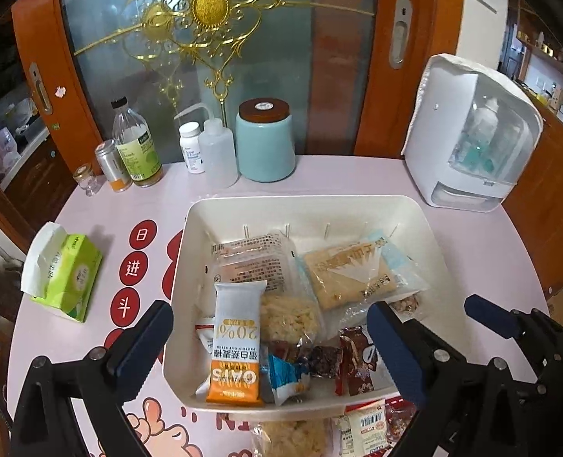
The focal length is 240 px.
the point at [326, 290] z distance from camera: 28.6 cm
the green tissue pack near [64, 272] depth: 24.4 cm
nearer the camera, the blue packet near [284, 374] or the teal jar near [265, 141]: the blue packet
